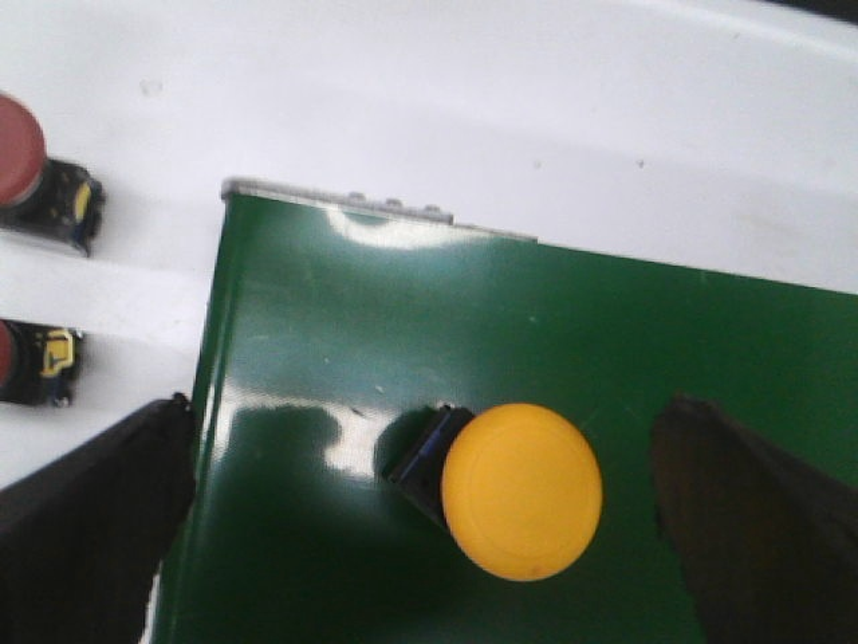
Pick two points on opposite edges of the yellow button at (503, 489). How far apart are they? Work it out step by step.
Actual size ≈ 4.1 cm
Opposite edges: (455, 541), (569, 422)
Apparent size = sqrt((569 - 455)^2 + (541 - 422)^2) = 165 px
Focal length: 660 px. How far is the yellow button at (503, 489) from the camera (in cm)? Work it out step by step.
Depth = focal length * actual size / apparent size = 660 * 4.1 / 165 = 16.4 cm
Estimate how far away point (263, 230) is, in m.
0.22
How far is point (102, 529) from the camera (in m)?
0.08
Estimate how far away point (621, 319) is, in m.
0.24
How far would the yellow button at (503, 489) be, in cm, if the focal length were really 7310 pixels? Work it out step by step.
Depth = focal length * actual size / apparent size = 7310 * 4.1 / 165 = 181.6 cm
